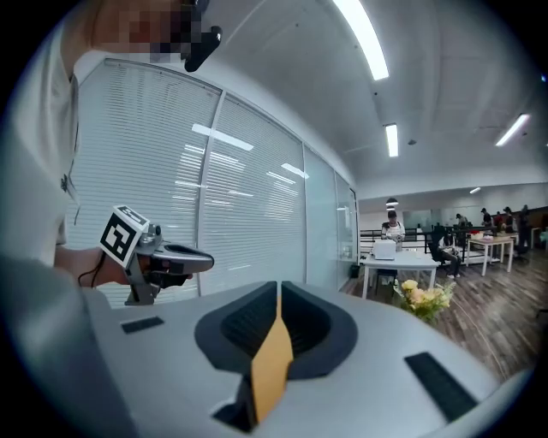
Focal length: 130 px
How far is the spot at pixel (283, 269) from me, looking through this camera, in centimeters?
115.9 cm, roughly.
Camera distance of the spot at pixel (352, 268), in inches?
I'd estimate 112.1 in.
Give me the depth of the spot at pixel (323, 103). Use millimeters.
It's 1947 mm away.
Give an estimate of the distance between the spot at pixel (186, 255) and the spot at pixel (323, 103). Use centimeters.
Somewhere around 306.5 cm.
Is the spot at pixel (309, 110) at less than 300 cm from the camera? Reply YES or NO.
YES.
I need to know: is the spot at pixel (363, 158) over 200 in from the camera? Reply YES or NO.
NO.
